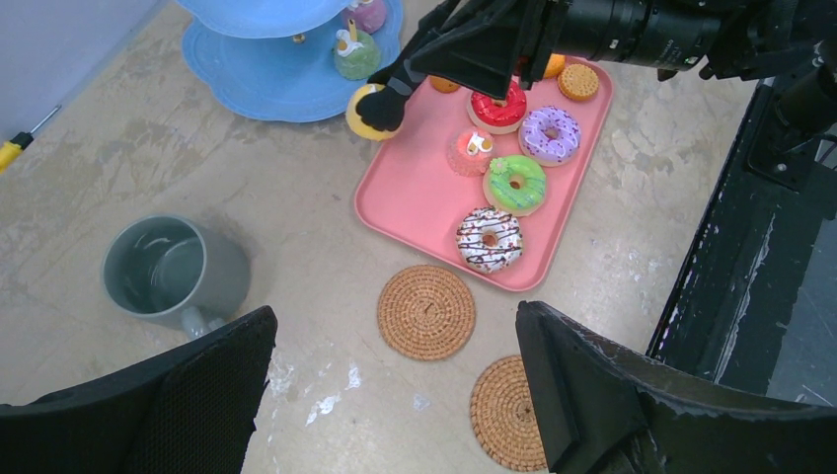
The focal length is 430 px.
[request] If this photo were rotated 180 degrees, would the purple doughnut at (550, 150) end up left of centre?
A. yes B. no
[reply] A
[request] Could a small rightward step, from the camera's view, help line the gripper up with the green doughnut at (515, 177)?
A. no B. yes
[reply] B
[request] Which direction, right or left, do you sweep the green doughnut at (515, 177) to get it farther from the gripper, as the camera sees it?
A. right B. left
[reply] A
